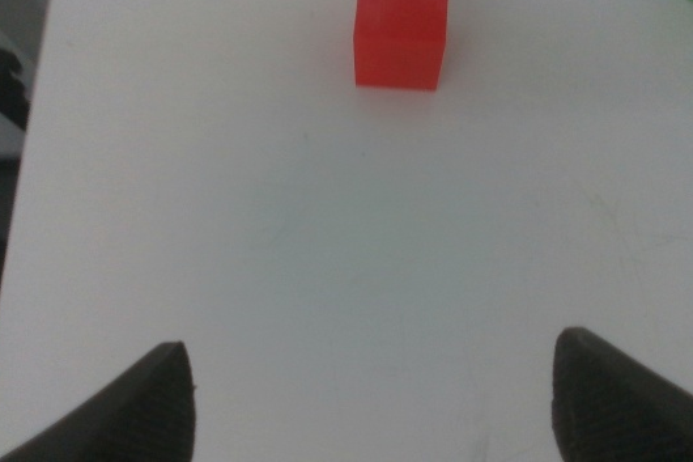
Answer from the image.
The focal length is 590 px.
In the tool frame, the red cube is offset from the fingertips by 0.018 m to the right, 0.052 m up and 0.239 m forward.
